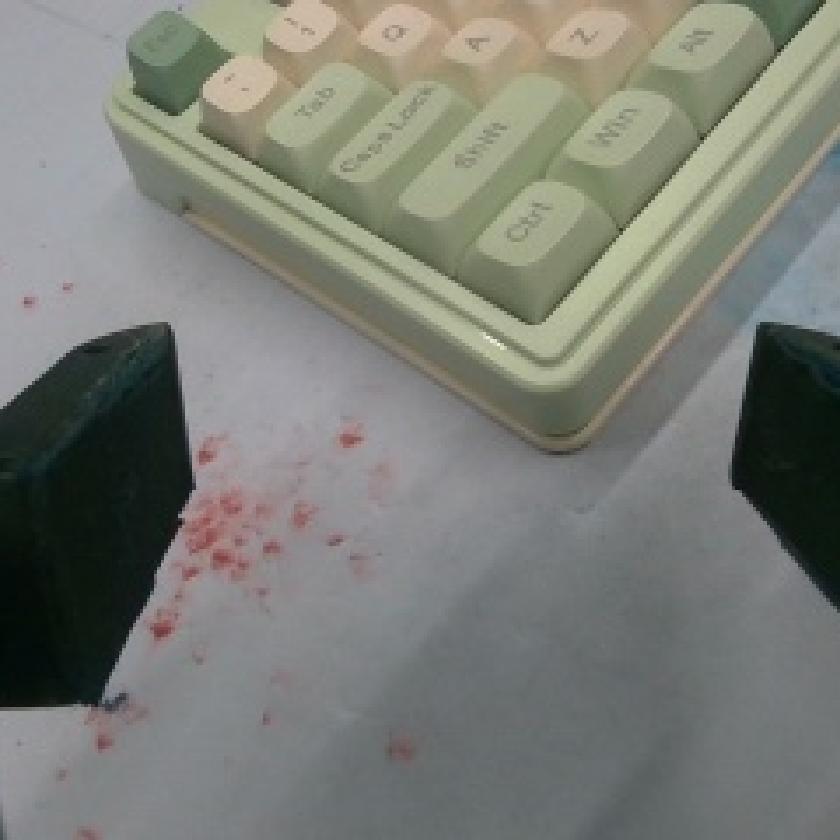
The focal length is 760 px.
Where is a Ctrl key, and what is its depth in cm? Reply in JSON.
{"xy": [551, 236], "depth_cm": 12.2}
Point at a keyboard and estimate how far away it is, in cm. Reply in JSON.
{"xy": [502, 169], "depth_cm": 13.1}
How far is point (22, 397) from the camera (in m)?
0.084
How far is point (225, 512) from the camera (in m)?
0.151
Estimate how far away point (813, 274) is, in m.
0.137
